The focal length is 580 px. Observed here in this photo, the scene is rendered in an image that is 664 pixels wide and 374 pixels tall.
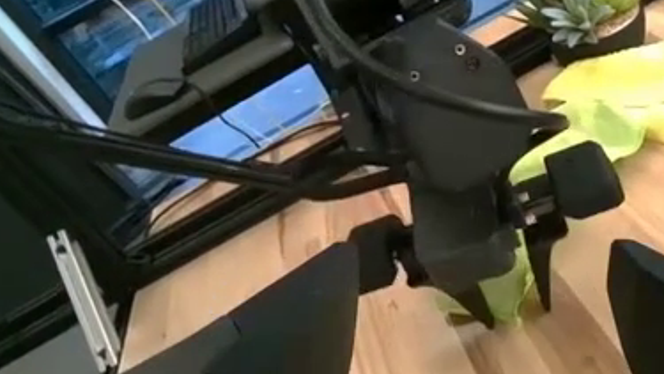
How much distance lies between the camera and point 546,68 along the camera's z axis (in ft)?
2.05

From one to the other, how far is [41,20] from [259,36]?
2859 mm

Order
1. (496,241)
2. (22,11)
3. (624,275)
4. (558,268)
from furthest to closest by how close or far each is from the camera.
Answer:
(22,11) > (558,268) > (496,241) > (624,275)

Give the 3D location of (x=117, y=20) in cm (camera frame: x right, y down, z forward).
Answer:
(-118.3, -94.3, 344.2)

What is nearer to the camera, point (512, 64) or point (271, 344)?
point (271, 344)

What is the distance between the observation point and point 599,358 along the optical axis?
33.9 centimetres

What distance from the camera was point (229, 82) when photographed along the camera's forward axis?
977 millimetres

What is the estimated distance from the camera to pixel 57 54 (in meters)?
3.46

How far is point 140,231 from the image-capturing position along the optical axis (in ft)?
2.44

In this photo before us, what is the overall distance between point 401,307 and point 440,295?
0.04 meters

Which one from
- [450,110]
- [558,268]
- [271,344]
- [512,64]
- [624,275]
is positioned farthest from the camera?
[512,64]

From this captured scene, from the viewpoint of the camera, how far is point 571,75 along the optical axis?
1.756 ft

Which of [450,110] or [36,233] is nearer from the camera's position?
[450,110]

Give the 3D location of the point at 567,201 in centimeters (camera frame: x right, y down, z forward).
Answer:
(12.7, 0.8, 29.3)

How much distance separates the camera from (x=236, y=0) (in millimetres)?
1194

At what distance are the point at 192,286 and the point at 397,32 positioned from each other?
451mm

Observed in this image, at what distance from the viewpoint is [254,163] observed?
66.6cm

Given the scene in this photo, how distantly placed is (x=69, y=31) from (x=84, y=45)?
99 mm

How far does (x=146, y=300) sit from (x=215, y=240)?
9.5 centimetres

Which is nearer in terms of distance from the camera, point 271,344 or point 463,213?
point 271,344

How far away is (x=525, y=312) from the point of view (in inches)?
15.50

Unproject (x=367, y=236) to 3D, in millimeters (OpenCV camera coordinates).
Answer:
(24, 32, 372)

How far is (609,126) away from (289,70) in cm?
62.3
